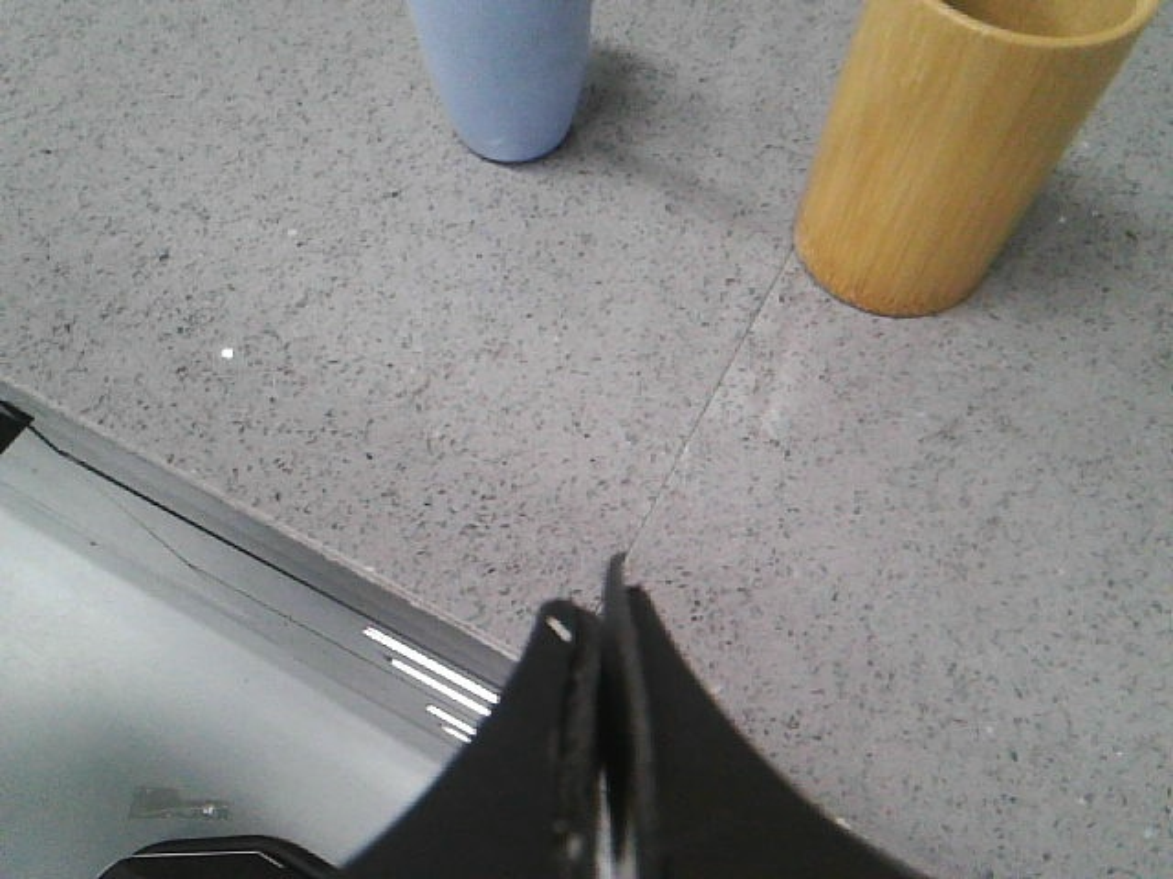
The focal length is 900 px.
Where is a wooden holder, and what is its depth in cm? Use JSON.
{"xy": [963, 99], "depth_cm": 27.0}
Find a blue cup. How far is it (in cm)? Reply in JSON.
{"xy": [506, 59], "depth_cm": 34.2}
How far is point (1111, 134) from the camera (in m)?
0.413
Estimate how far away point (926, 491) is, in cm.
32.9
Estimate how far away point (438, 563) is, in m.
0.316
